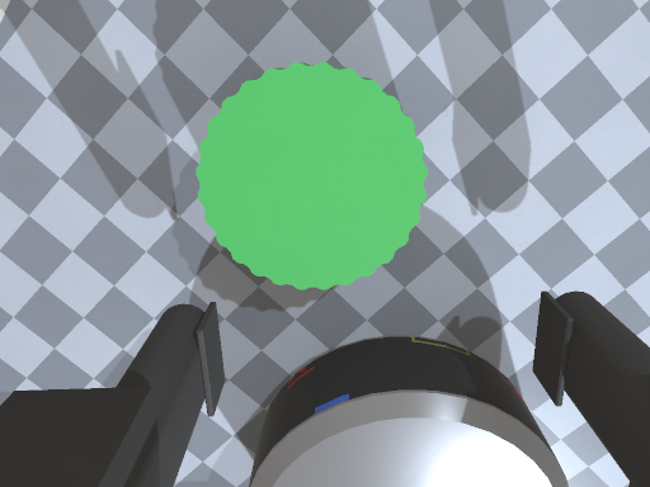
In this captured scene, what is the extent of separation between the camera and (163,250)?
14.4 centimetres

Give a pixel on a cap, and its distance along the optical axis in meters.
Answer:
(311, 175), 0.115 meters

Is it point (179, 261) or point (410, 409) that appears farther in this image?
point (179, 261)

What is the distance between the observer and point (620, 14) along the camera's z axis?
12.2cm

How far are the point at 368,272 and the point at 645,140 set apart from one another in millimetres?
79

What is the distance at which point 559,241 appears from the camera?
141 millimetres

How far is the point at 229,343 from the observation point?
0.15 meters

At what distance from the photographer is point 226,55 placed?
0.13 m

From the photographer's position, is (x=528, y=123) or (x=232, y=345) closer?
(x=528, y=123)

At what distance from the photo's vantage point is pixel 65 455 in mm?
69

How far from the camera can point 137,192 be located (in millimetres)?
138

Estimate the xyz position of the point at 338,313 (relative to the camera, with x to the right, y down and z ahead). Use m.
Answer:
(0.004, 0.020, 0.149)

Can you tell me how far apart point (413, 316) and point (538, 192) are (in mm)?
48

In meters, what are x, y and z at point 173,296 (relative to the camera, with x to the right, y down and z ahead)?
(-0.043, 0.015, 0.148)

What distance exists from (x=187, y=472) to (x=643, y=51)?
0.18m

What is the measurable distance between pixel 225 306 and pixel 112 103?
0.202 ft

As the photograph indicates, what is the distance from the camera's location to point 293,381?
147mm
